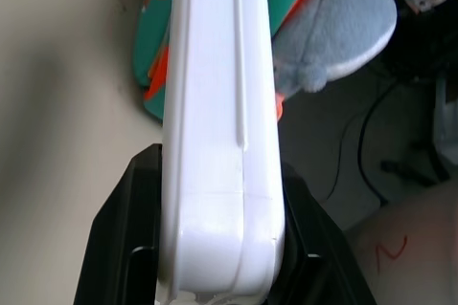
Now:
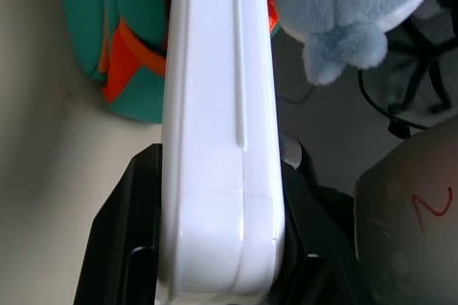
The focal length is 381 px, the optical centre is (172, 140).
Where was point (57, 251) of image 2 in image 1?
[79, 192]
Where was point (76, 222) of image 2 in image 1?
[100, 177]
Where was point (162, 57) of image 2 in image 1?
hidden
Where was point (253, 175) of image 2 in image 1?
moved
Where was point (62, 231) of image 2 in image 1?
[88, 179]
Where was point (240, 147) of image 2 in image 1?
moved
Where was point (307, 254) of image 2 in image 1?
on the gripper
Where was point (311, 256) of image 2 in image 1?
on the gripper
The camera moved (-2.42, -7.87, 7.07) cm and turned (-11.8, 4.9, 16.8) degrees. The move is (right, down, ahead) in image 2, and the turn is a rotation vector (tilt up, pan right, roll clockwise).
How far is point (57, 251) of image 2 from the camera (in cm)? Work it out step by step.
Match in image 1: (79, 192)
Lens distortion: small
With the camera's turn undone = (79, 192) rotated by (11.8, -4.9, -16.8) degrees = (54, 144)
Disparity in y = 144 − 251 = -107 px
Pixels from centre = 144 − 140 = 4 px
Depth = (focal length × move down − pixels from centre × move ahead) ÷ disparity = (381 × (-7.87) − 4 × 7.07) ÷ (-107) = (-2998.47 − 28.28) ÷ (-107) = -3026.75 ÷ (-107) = 28.3 cm
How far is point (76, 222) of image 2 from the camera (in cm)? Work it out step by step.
Match in image 1: (100, 177)
Lens distortion: small
With the camera's turn undone = (100, 177) rotated by (11.8, -4.9, -16.8) degrees = (69, 124)
Disparity in y = 124 − 222 = -98 px
Pixels from centre = 124 − 140 = -16 px
Depth = (focal length × move down − pixels from centre × move ahead) ÷ disparity = (381 × (-7.87) − (-16) × 7.07) ÷ (-98) = (-2998.47 − (-113.12)) ÷ (-98) = -2885.35 ÷ (-98) = 29.4 cm
